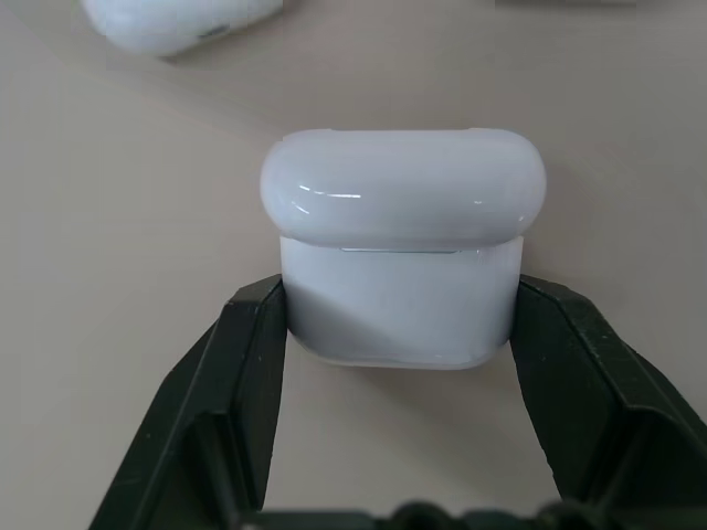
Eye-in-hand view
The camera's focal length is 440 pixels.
How wide should I open the fingers to get around the small shiny white rounded case at pixel (x=401, y=223) (centimeters)? Number only. -> 4.6
